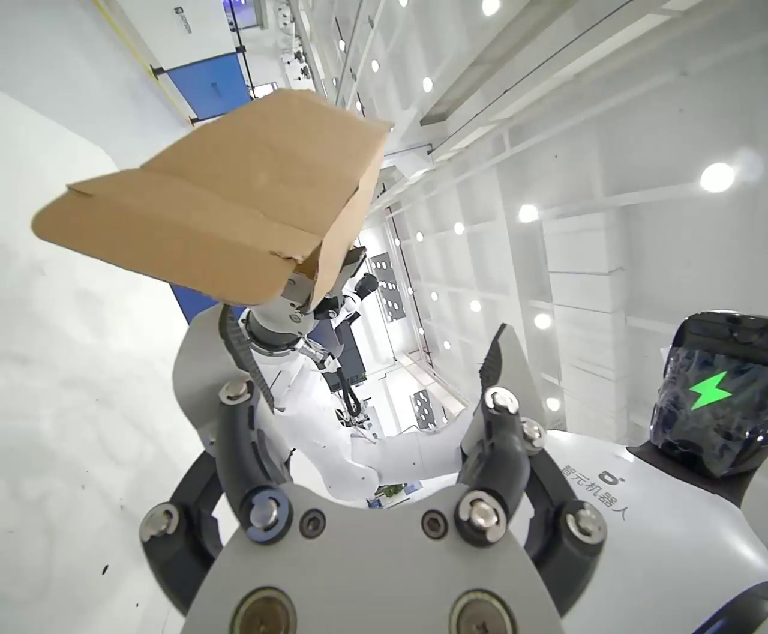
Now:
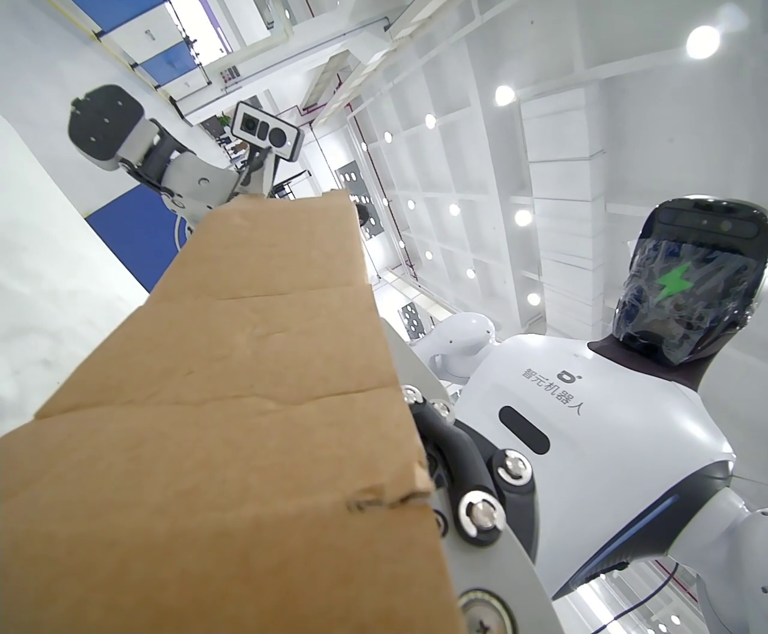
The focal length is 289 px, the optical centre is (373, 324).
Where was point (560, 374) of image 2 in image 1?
[602, 475]
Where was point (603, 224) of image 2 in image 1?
[624, 336]
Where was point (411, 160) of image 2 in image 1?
[438, 257]
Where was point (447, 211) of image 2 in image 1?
[468, 306]
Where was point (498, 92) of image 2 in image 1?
[523, 210]
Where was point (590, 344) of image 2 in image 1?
[629, 448]
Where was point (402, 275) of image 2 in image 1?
[418, 360]
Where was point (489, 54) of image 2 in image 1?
[516, 180]
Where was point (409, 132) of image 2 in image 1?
[439, 235]
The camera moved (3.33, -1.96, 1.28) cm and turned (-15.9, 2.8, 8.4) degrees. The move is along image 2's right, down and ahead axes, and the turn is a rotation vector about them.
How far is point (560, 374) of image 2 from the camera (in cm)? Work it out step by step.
Same point in image 1: (602, 475)
Lens distortion: too large to triangulate
Depth ≈ 33.3 cm
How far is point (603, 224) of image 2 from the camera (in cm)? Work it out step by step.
Same point in image 1: (624, 336)
Lens distortion: too large to triangulate
Depth ≈ 489.5 cm
